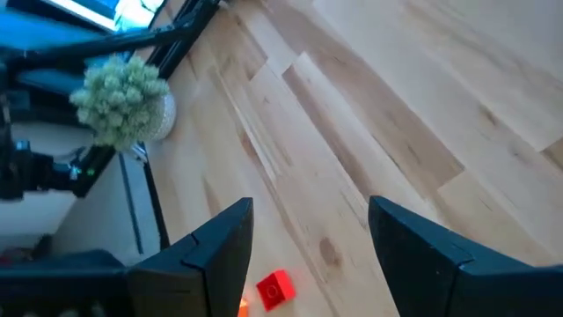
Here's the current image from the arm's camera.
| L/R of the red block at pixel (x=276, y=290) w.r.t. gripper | left |
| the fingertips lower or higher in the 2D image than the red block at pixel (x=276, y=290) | higher |
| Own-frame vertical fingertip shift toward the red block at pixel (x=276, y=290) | down |
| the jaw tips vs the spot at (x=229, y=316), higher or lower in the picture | higher |
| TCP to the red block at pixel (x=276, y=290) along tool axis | 14.0 centimetres |
